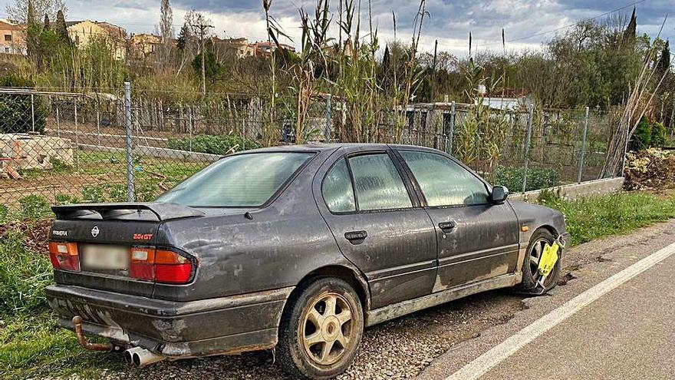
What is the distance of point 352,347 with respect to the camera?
3.78 metres

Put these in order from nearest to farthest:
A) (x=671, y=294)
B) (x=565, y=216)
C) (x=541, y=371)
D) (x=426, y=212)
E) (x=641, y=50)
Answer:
(x=541, y=371) < (x=426, y=212) < (x=671, y=294) < (x=565, y=216) < (x=641, y=50)

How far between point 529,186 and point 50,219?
33.4 ft

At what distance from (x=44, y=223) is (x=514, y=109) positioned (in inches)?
434

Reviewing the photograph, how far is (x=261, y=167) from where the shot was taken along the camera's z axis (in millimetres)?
4168

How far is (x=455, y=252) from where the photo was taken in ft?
15.0

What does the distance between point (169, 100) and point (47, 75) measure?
729 centimetres

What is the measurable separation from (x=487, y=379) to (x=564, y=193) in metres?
10.3

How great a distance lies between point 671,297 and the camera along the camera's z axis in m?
5.50

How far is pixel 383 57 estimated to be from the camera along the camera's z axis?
27.5 ft

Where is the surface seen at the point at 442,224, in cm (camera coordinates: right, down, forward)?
(87, 28, 452)

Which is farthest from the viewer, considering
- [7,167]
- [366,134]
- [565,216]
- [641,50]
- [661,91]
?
[641,50]

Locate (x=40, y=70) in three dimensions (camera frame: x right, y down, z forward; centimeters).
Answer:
(-1777, -715, 3278)

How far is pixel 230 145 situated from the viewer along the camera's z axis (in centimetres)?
1530

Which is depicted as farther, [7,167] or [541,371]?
[7,167]

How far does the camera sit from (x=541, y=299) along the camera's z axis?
549cm

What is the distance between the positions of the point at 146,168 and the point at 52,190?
3637mm

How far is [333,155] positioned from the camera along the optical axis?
13.6 ft

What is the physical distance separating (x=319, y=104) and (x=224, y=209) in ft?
15.5

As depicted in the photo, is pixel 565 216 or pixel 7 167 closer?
pixel 565 216

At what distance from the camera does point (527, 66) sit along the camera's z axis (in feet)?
116

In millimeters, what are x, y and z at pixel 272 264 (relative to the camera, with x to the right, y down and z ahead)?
(-393, 452, 3328)

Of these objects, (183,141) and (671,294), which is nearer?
(671,294)
